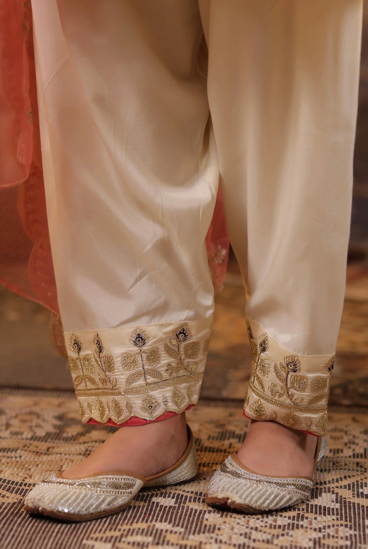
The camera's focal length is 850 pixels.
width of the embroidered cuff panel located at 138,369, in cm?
17.5 centimetres
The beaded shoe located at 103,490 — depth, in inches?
40.4 inches
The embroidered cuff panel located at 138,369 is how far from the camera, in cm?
108.3 centimetres
